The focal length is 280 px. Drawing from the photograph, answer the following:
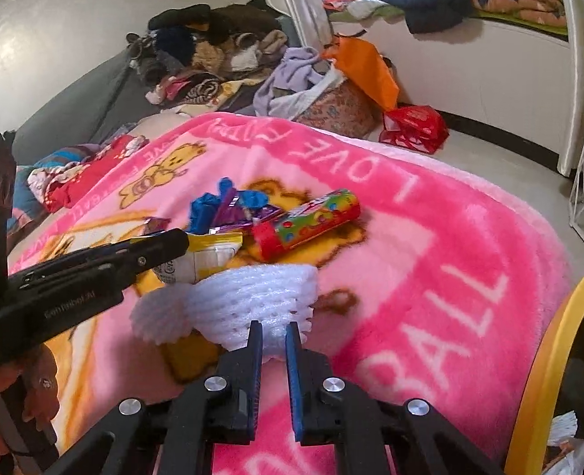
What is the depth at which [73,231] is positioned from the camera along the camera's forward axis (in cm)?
49.1

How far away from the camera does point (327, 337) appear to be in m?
0.167

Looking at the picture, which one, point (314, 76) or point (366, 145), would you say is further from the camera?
point (314, 76)

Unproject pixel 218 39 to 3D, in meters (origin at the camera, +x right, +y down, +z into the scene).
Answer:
(-0.391, -1.147, 1.239)

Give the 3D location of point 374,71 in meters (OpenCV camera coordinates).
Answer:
(0.426, -0.847, 1.177)

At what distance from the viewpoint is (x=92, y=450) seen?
0.039m

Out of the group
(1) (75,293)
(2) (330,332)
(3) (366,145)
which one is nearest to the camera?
(1) (75,293)

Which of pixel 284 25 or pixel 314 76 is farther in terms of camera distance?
pixel 284 25

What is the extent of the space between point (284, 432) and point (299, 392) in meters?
0.079

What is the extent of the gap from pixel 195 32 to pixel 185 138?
1150 millimetres

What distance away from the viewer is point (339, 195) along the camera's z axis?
0.231 metres

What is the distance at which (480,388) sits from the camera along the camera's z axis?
0.113 meters

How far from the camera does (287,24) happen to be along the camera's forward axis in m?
1.368

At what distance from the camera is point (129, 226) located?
14.31 inches

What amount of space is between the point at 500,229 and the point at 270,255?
19.3cm

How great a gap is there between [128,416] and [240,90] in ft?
5.536

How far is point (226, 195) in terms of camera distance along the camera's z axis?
0.243 meters
